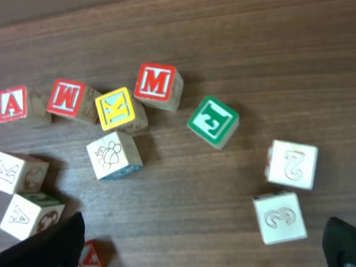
the cube at (11, 103) ahead of fingertips along the gripper's pointing direction ... 0.142 m.
the cube at (11, 103) vertical offset from gripper line, tool frame ... Up 0.006 m.
sideways alignment to the cube at (11, 103) ... Left 0.175 m.
